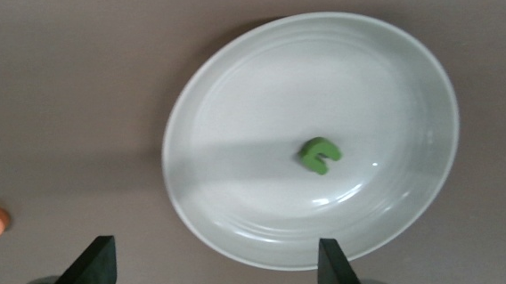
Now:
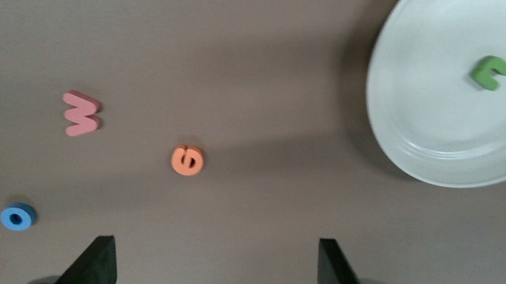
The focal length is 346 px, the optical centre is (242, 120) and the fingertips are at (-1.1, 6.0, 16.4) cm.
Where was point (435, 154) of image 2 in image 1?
[261, 229]
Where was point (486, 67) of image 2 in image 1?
[311, 151]
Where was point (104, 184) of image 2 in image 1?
out of view
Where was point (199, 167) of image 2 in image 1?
out of view
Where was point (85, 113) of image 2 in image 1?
out of view
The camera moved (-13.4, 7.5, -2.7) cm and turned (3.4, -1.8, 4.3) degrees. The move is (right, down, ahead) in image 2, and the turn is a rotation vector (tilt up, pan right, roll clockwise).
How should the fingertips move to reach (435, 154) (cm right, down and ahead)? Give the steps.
In image 1: (261, 229)
Lens distortion: small
With the camera's turn undone = (261, 229) rotated by (-3.4, 1.8, -4.3) degrees = (282, 250)
Shift in x = 282 - 435 = -153 px
Pixels from centre = 282 - 242 = 40 px
Depth = (focal length × move right - pixels from centre × move ahead) / shift = (346 × (-13.4) - 40 × (-2.7)) / (-153) = (-4636.4 - (-108)) / (-153) = -4528.4 / (-153) = 29.6 cm
Right of the camera = (x - centre x) × depth / focal length = (435 - 242) × 29.6 / 346 = 16.5 cm
Down from the camera = (y - centre y) × depth / focal length = (154 - 120) × 29.6 / 346 = 2.9 cm
From the fingertips = (right, down, depth) - fingertips = (16.5, 2.9, 29.6) - (-1.1, 6.0, 16.4) = (17.6, -3.1, 13.2) cm
Between the fingers? no
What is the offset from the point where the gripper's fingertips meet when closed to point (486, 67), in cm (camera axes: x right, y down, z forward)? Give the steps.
In image 1: (311, 151)
Lens distortion: small
With the camera's turn undone = (311, 151) rotated by (-3.4, 1.8, -4.3) degrees = (326, 166)
Shift in x = 326 - 486 = -160 px
Pixels from centre = 326 - 242 = 84 px
Depth = (focal length × move right - pixels from centre × move ahead) / shift = (346 × (-13.4) - 84 × (-2.7)) / (-160) = (-4636.4 - (-226.8)) / (-160) = -4409.6 / (-160) = 27.6 cm
Right of the camera ≈ 19.7 cm
Down from the camera ≈ -4.3 cm
From the fingertips = (right, down, depth) - fingertips = (19.7, -4.3, 27.6) - (-1.1, 6.0, 16.4) = (20.8, -10.3, 11.2) cm
Between the fingers? no
